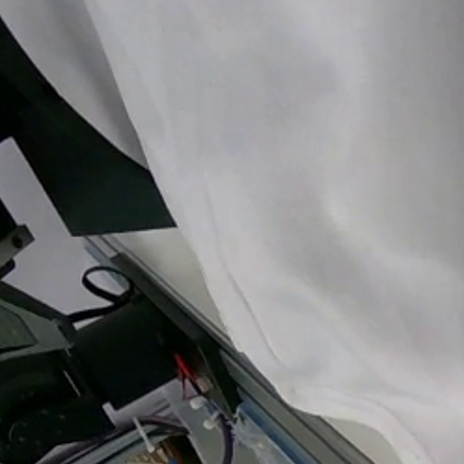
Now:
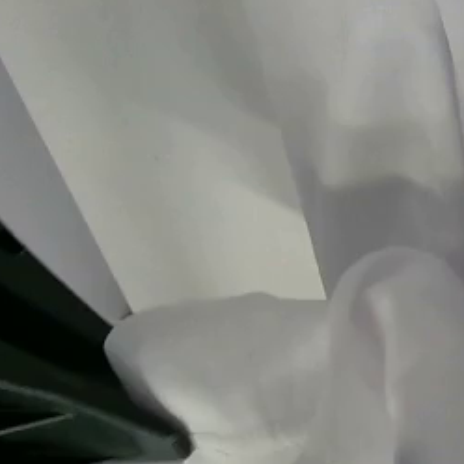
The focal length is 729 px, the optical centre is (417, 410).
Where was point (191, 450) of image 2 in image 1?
moved
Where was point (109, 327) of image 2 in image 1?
moved
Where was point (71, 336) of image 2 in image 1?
moved
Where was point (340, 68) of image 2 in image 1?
out of view
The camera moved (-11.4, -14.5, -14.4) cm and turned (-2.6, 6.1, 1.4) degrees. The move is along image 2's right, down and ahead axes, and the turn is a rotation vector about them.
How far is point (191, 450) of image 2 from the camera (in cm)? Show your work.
Same point in image 1: it moved, so can't triangulate
Depth by eye ≈ 22.8 cm
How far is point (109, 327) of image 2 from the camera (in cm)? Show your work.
Same point in image 1: it moved, so can't triangulate
Depth by eye ≈ 22.8 cm
